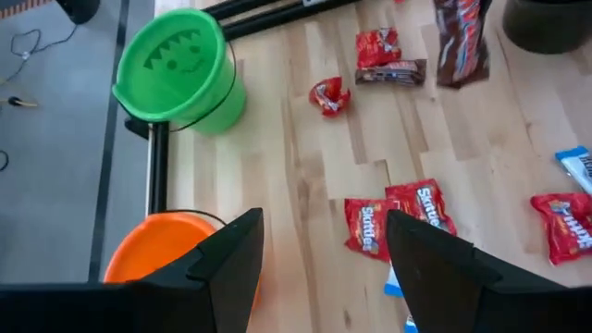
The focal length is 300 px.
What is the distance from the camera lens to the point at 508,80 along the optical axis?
39.9cm

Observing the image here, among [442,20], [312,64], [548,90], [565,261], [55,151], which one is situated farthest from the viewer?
[55,151]

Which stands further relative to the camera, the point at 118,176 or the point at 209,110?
the point at 118,176

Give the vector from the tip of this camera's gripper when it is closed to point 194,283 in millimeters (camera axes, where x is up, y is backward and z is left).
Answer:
(-3, 52, 30)

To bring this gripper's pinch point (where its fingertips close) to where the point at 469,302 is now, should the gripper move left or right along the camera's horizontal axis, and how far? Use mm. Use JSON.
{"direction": "right", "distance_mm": 26}

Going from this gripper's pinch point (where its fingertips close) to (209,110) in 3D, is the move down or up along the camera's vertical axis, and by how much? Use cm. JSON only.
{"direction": "up", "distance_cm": 10.1}

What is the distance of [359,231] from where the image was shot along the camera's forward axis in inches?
15.18

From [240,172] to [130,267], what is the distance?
7.81 inches

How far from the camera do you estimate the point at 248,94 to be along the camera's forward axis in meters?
0.512

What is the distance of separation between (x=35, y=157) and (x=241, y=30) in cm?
210.9

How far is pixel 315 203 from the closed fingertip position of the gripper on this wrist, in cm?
32.2

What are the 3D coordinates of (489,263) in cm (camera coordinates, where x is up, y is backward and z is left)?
(-2.1, -6.7, -4.3)

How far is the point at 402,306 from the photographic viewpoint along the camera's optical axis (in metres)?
0.365

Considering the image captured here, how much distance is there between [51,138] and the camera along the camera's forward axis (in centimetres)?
191.5

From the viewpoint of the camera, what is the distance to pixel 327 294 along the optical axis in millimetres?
394

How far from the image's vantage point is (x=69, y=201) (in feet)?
5.671

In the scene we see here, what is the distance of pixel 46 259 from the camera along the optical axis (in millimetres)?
1666

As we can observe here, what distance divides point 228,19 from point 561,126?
55.5cm

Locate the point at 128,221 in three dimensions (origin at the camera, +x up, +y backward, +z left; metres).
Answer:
(-0.274, -1.570, 0.899)

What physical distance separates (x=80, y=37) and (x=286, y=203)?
246.2 centimetres

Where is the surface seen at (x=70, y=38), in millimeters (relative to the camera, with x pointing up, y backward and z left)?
(944, -2134, 1640)

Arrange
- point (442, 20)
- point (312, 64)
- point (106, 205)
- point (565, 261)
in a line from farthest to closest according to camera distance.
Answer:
point (106, 205) > point (312, 64) > point (565, 261) > point (442, 20)

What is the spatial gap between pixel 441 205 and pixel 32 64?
9.512ft

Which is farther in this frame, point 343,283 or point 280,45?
point 280,45

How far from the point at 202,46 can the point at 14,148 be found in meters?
2.312

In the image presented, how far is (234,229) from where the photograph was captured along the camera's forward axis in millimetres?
86

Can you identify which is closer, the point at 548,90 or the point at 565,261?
the point at 565,261
